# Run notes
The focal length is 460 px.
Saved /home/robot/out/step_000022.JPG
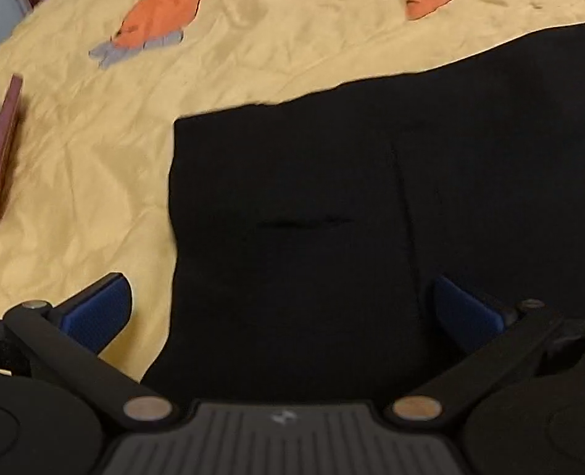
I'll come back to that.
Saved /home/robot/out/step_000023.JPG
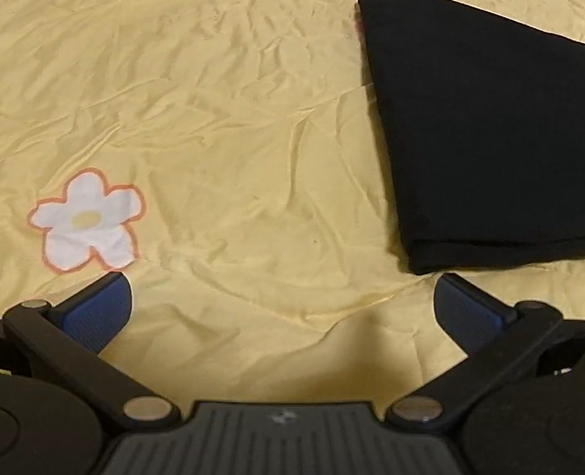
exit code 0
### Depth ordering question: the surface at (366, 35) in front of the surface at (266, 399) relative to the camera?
nope

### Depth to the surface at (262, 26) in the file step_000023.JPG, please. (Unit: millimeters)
about 327mm

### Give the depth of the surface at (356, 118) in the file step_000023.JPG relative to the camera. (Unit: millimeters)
about 276mm

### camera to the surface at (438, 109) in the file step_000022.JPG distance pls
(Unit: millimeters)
about 211mm

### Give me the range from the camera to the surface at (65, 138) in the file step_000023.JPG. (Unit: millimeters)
about 256mm

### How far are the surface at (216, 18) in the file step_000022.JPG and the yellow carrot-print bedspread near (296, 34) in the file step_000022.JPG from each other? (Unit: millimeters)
about 89mm

